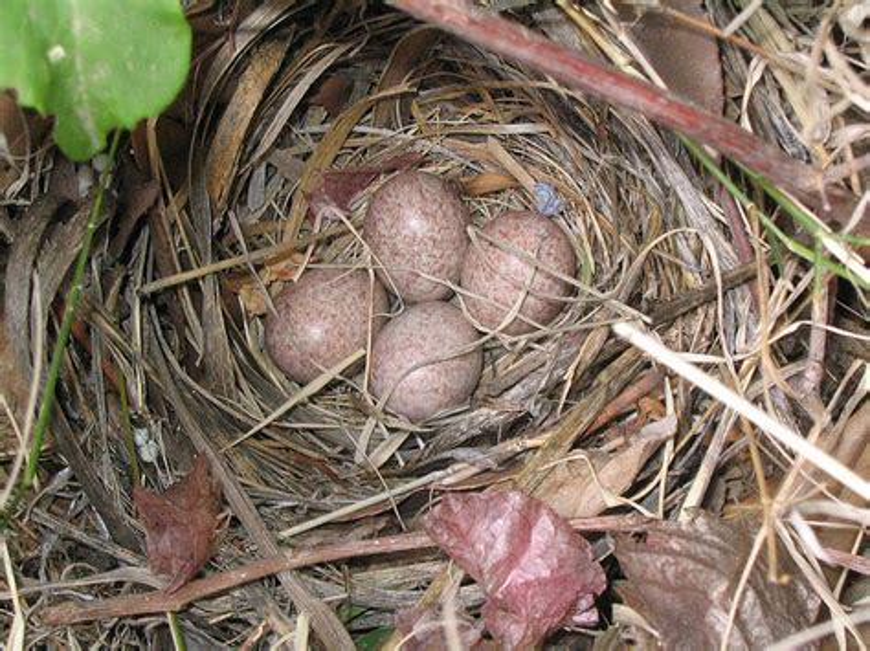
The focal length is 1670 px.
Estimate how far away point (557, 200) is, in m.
0.303
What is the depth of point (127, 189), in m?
0.271
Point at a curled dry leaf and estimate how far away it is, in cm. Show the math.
Position in the image: (601, 474)
Endpoints: (549, 505), (676, 428)
Size in the image = √((676 − 549)² + (505 − 428)²) = 149 px
True size ≈ 2.3 cm
Distance from the camera = focal length × true size ÷ size in the image = 1670 × 2.3 ÷ 149 = 25.8 cm
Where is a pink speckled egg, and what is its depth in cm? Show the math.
Position in the image: (417, 235)
Endpoints: (410, 173), (426, 299)
Size in the image = √((426 − 410)² + (299 − 173)²) = 127 px
True size ≈ 2.3 cm
Distance from the camera = focal length × true size ÷ size in the image = 1670 × 2.3 ÷ 127 = 30.2 cm
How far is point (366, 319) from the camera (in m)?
0.302
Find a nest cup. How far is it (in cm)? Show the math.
Position in the image: (489, 175)
Endpoints: (219, 439), (593, 103)
Size in the image = √((593 − 219)² + (439 − 103)²) = 503 px
True size ≈ 9.0 cm
Distance from the camera = focal length × true size ÷ size in the image = 1670 × 9.0 ÷ 503 = 29.9 cm
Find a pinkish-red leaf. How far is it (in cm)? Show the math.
Position in the image: (180, 525)
Endpoints: (167, 591), (199, 457)
Size in the image = √((199 − 167)² + (591 − 457)²) = 138 px
True size ≈ 2.2 cm
Distance from the camera = focal length × true size ÷ size in the image = 1670 × 2.2 ÷ 138 = 26.6 cm
